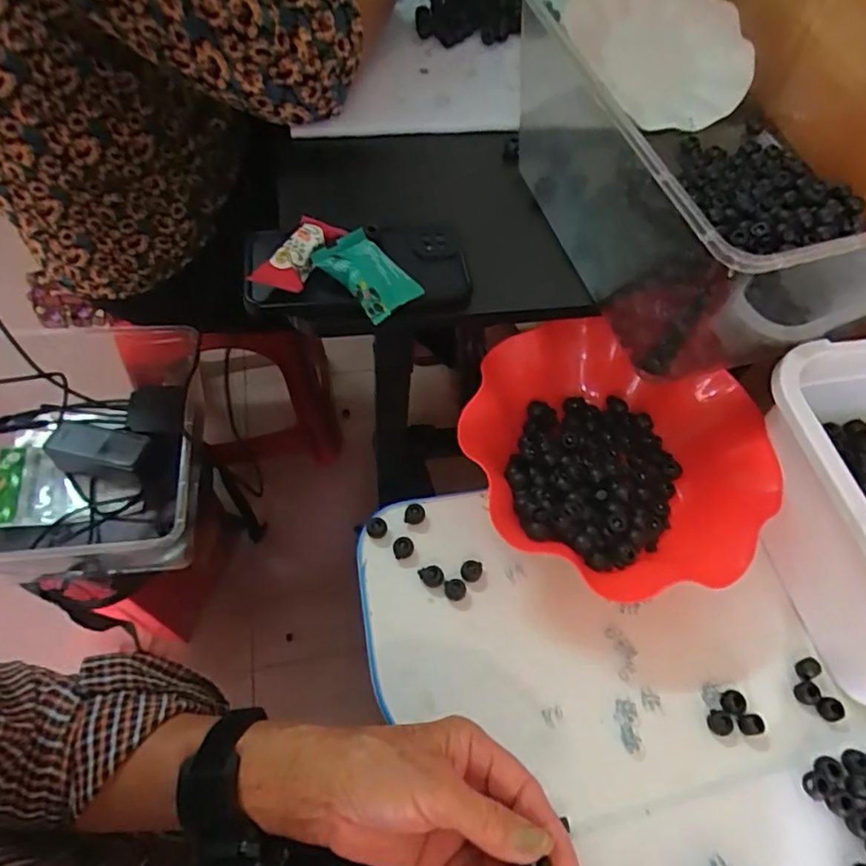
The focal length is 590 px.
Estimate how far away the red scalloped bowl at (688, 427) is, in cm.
44.8
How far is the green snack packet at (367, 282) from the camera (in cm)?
41.3
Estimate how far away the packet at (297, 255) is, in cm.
41.0
